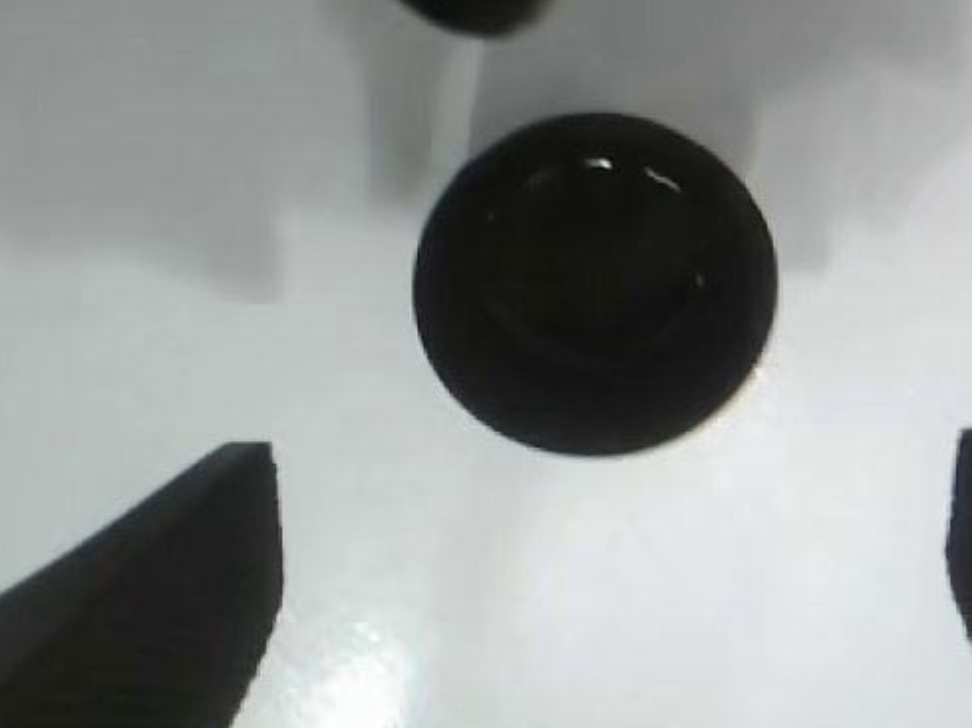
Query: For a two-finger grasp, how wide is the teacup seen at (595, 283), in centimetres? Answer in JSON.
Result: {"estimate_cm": 5.9}
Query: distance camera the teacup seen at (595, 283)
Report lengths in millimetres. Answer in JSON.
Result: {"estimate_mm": 166}
